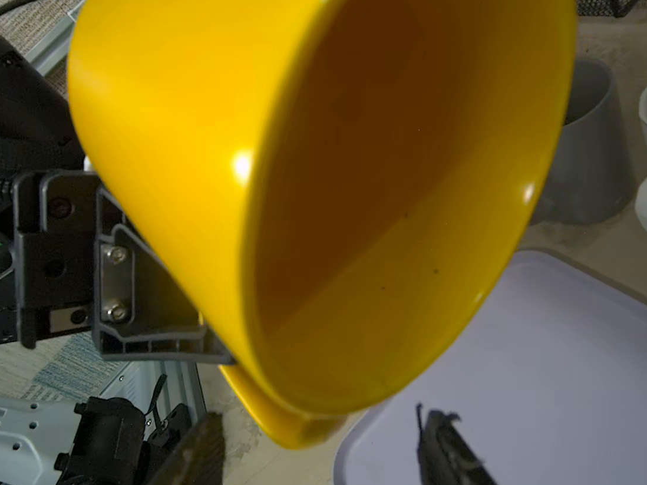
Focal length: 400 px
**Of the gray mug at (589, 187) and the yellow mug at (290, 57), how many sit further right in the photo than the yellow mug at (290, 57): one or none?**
One.

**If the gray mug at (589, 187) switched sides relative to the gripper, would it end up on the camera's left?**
Yes.

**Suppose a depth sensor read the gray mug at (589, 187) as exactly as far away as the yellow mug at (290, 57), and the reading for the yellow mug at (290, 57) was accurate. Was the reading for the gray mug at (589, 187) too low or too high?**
Too low.

